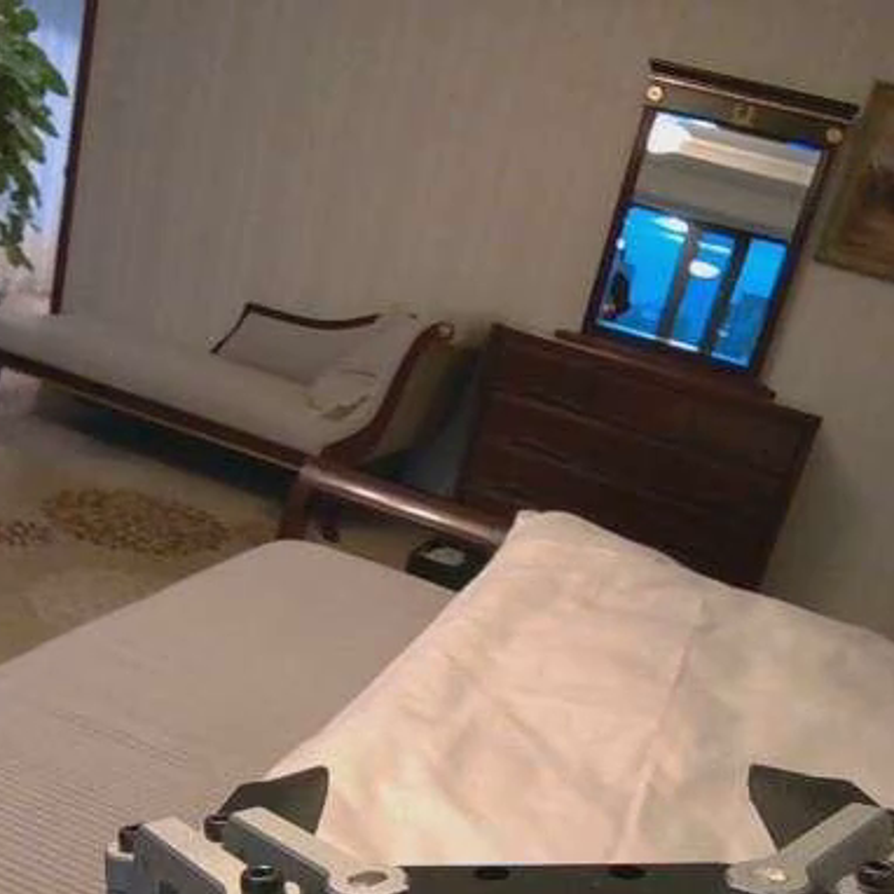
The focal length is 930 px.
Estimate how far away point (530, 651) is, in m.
1.169
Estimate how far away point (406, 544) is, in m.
3.476
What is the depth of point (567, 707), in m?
1.037
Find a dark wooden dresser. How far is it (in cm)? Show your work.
Pixel: (670, 457)
Endpoints: (482, 407), (789, 498)
Apparent size = √((789 − 482)² + (498 − 407)²) = 320 px
Real size ≈ 110.1 cm
Depth = focal length × real size / apparent size = 930 × 110.1 / 320 = 320.0 cm
